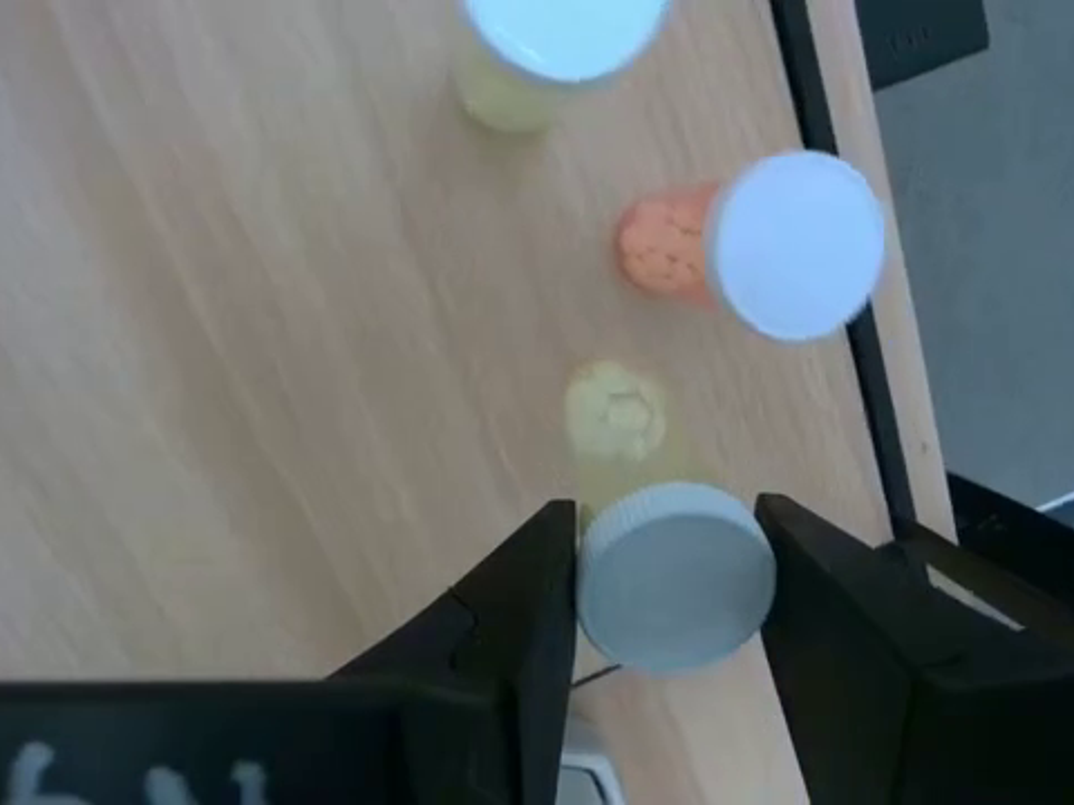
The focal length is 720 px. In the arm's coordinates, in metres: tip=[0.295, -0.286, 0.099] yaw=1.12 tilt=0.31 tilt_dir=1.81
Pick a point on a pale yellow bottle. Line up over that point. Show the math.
Pale yellow bottle: at (542, 45)
Where the gripper would land: (657, 528)
Error right in the picture ~ -0.018 m
Error up in the picture ~ 0.066 m
Picture right, in the arm's axes = (cos(yaw), sin(yaw)) = (cos(1.12), sin(1.12)) = (0.436, 0.900)
Picture up, in the arm's axes = (-sin(yaw), cos(yaw)) = (-0.900, 0.436)
Move = error right * picture right + error up * picture up = -0.018 * (0.436, 0.900) + 0.066 * (-0.900, 0.436) = (-0.067, 0.013) m
Target = tip + move = (0.295, -0.286) + (-0.067, 0.013) = (0.228, -0.273) m
Distance to move = sqrt((-0.067)**2 + 0.013**2) = 0.068 m
Lined up to begin with (within 0.02 m)? 0.068 >= 0.02, so no
